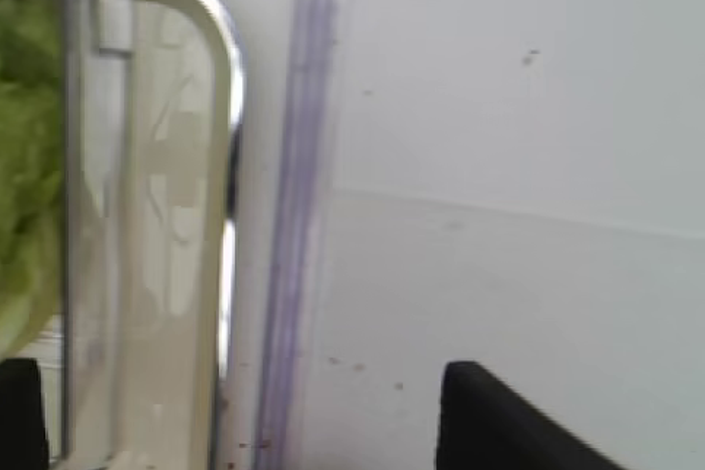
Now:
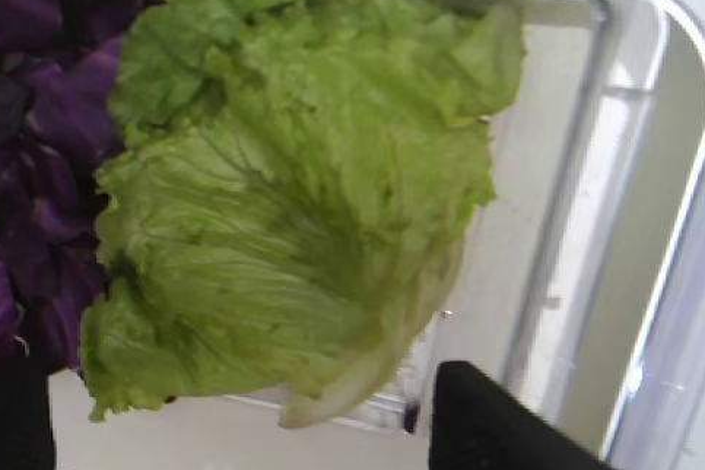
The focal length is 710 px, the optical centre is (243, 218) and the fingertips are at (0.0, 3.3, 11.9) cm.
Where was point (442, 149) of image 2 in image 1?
[16, 112]
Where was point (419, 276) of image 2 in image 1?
[39, 226]
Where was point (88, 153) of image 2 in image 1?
out of view
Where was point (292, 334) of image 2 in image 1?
out of view
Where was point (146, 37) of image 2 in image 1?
out of view
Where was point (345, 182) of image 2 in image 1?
out of view
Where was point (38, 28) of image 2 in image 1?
out of view
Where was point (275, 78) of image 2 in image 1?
out of view
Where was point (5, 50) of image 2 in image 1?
out of view
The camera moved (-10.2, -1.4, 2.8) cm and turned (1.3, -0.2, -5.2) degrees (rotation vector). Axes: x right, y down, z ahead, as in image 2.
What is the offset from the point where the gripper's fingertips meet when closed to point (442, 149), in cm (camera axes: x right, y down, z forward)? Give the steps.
Match in image 1: (16, 112)
Lens distortion: small
With the camera's turn undone = (16, 112) rotated by (-1.3, 0.2, 5.2) degrees = (29, 109)
Parallax in x = 29 − 442 = -413 px
Pixels from centre = 29 − 243 = -214 px
Depth = (focal length × move right − pixels from centre × move ahead) ÷ parallax = (710 × (-10.2) − (-214) × 2.8) ÷ (-413) = (-7242 − (-599.2)) ÷ (-413) = -6642.8 ÷ (-413) = 16.1 cm
Right of the camera = (x − centre x) × depth ÷ focal length = (442 − 243) × 16.1 ÷ 710 = 4.5 cm
Down from the camera = (y − centre y) × depth ÷ focal length = (149 − 218) × 16.1 ÷ 710 = -1.6 cm
Offset = (right, down, depth) − fingertips = (4.5, -1.6, 16.1) − (0.0, 3.3, 11.9) = (4.5, -4.9, 4.2) cm
Between the fingers? no
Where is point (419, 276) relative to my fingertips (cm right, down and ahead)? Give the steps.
Match in image 1: (39, 226)
Lens distortion: small
With the camera's turn undone = (39, 226) rotated by (-1.3, 0.2, 5.2) degrees = (41, 224)
Parallax in x = 41 − 419 = -378 px
Pixels from centre = 41 − 243 = -202 px
Depth = (focal length × move right − pixels from centre × move ahead) ÷ parallax = (710 × (-10.2) − (-202) × 2.8) ÷ (-378) = (-7242 − (-565.6)) ÷ (-378) = -6676.4 ÷ (-378) = 17.7 cm
Right of the camera = (x − centre x) × depth ÷ focal length = (419 − 243) × 17.7 ÷ 710 = 4.4 cm
Down from the camera = (y − centre y) × depth ÷ focal length = (276 − 218) × 17.7 ÷ 710 = 1.4 cm
Offset = (right, down, depth) − fingertips = (4.4, 1.4, 17.7) − (0.0, 3.3, 11.9) = (4.4, -1.9, 5.8) cm
Between the fingers? no
